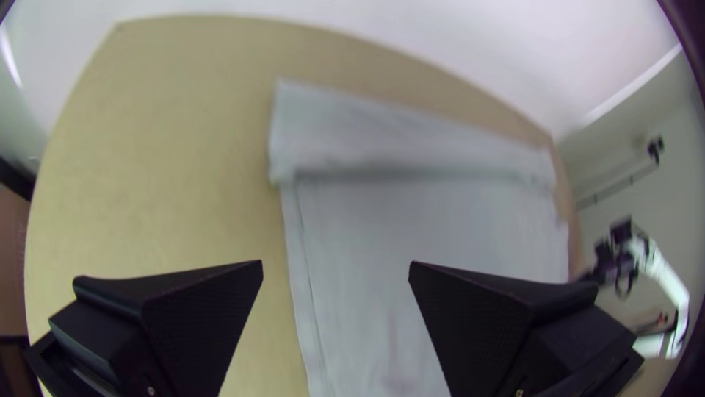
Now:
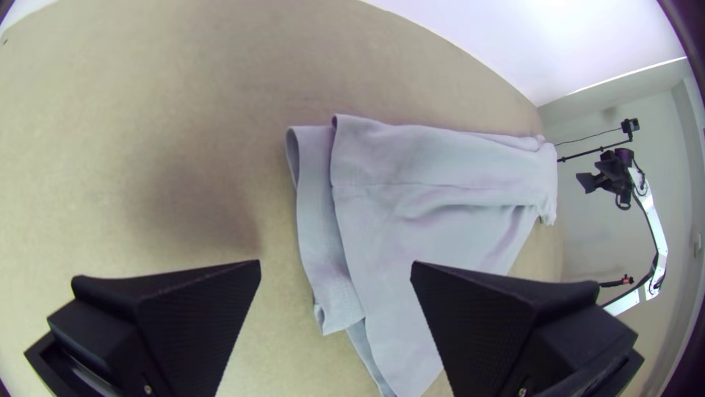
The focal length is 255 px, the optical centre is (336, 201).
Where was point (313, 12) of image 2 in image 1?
[312, 45]
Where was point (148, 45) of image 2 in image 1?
[219, 53]
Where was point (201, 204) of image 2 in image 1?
[230, 116]
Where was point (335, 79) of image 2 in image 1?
[317, 78]
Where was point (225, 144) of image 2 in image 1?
[249, 96]
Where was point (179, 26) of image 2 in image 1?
[235, 47]
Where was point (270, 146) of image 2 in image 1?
[271, 100]
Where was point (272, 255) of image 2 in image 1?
[258, 144]
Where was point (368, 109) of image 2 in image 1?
[336, 93]
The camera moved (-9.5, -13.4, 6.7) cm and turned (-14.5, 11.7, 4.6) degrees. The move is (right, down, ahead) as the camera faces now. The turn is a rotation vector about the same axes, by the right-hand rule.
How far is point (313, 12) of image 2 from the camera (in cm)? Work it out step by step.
Match in image 1: (312, 45)
Lens distortion: too large to triangulate
Depth by eye: about 17.5 cm
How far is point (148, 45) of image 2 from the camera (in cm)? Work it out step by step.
Match in image 1: (219, 53)
Lens distortion: too large to triangulate
Depth by eye: about 10.4 cm
